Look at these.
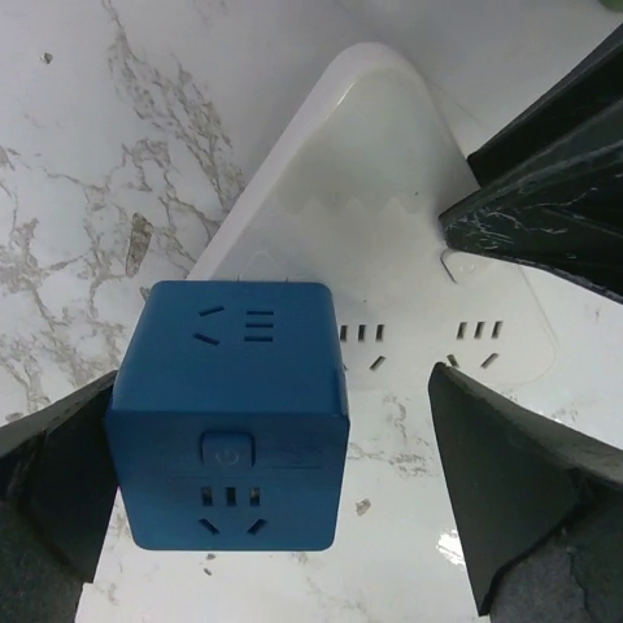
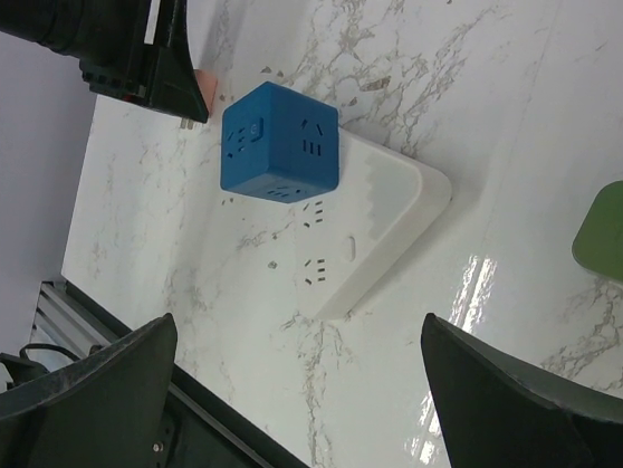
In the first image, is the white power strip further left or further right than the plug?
right
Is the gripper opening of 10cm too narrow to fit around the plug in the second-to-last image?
nope
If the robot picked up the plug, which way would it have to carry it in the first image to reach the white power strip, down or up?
up
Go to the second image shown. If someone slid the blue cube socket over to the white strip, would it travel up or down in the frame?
up
